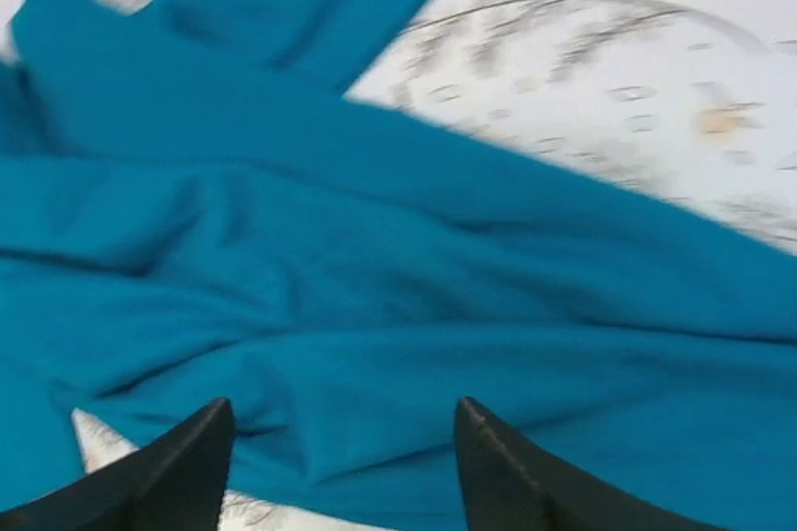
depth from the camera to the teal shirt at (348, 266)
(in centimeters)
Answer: 25.2 cm.
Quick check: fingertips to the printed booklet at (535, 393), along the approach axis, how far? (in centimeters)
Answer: Printed booklet not found.
